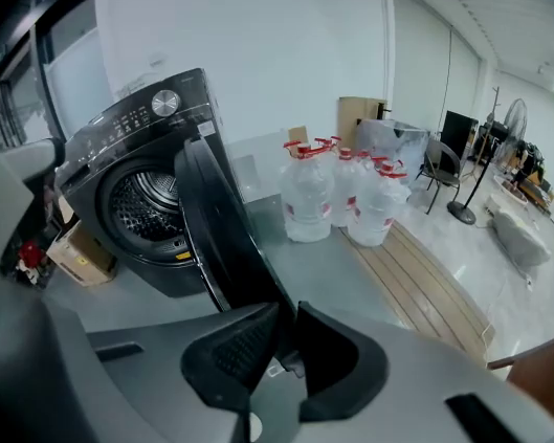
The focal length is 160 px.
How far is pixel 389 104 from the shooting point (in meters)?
1.173

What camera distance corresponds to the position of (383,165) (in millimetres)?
650

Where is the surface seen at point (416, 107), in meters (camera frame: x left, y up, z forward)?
(-1.827, 1.574, 1.374)

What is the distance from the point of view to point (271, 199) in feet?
4.209

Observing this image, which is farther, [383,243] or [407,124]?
[407,124]

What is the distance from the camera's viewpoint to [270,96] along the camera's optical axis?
103.1cm

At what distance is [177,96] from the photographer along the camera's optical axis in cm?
28.5

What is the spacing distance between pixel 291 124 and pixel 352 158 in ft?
2.149

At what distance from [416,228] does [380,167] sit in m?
0.925

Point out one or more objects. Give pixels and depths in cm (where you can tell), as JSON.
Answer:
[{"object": "drum", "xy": [146, 206], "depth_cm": 75.4}, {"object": "cardboard box", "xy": [82, 259]}, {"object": "wooden pallet", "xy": [429, 274], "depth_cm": 68.4}, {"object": "black front-loading washing machine", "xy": [134, 170]}]

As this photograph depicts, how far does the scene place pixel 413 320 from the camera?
1.730 feet

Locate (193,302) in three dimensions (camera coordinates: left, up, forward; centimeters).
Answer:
(46.3, -43.3, 75.9)

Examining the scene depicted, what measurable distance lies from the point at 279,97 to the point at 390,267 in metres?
1.424

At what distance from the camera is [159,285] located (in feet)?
2.202

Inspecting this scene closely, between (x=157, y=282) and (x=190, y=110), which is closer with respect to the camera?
(x=190, y=110)

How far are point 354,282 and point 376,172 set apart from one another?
0.575m

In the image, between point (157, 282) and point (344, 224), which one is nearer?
point (157, 282)

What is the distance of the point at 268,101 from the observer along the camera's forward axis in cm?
104.7
